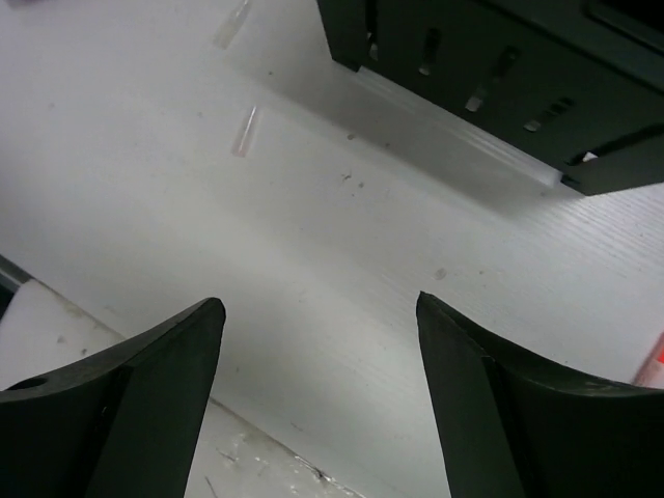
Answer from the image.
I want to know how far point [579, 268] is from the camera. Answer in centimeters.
26.0 centimetres.
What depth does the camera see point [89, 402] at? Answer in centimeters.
6.9 centimetres.
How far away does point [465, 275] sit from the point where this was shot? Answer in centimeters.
26.8 centimetres.
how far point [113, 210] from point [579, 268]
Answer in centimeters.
32.0 centimetres.
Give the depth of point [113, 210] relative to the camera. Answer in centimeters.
29.3 centimetres.
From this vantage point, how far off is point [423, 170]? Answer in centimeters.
26.8 centimetres.
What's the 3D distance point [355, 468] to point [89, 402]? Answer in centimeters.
25.1 centimetres.
